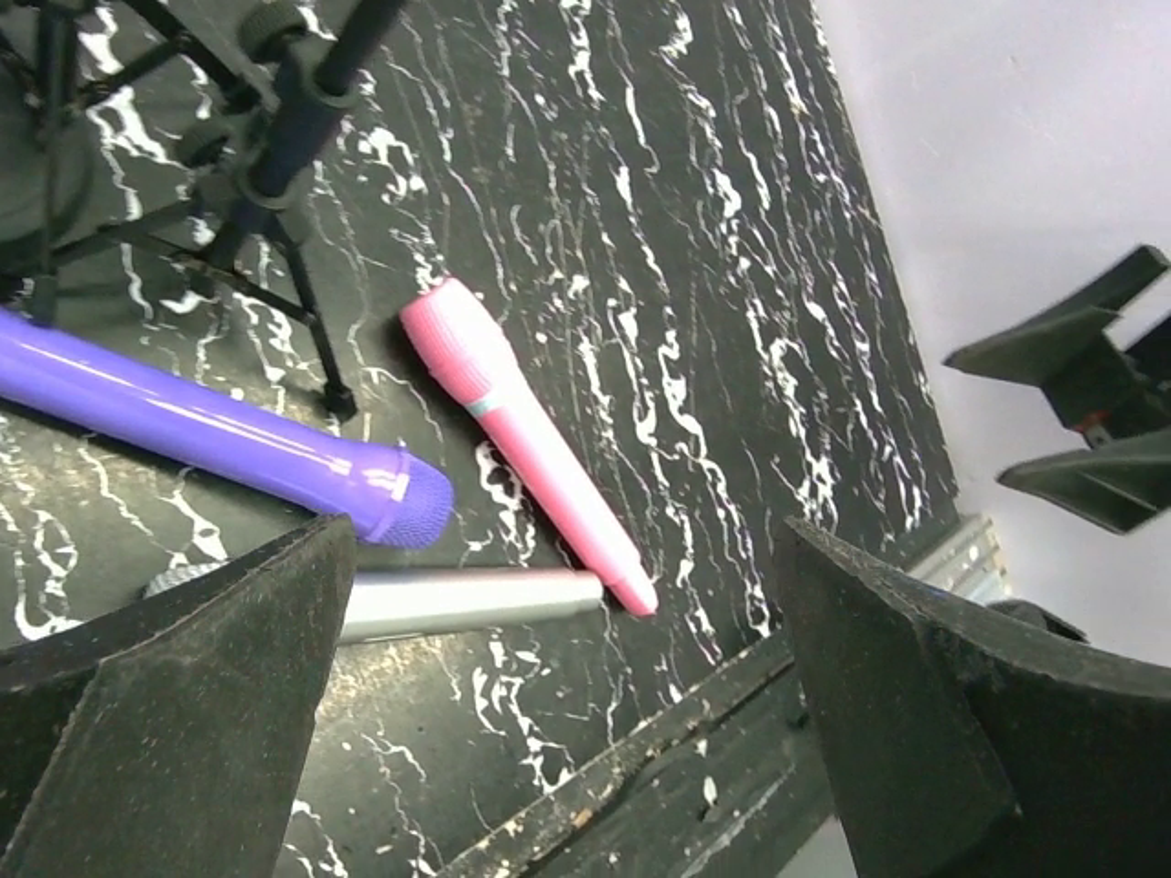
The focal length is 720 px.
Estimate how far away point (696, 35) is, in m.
0.621
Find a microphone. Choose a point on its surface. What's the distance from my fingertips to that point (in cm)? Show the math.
Where the fingertips would meet: pixel (563, 532), depth ≈ 14.9 cm
Microphone: pixel (452, 330), depth ≈ 37.3 cm
Forward = object depth - fingertip depth = 37.3 - 14.9 = 22.4 cm
Right of the fingertips ≈ -6.0 cm
Down from the fingertips ≈ -7.8 cm
Total distance = √(forward² + right² + down²) = √(22.4² + (-6.0)² + (-7.8)²) = 24.5 cm
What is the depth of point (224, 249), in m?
0.307
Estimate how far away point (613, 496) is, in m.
0.475
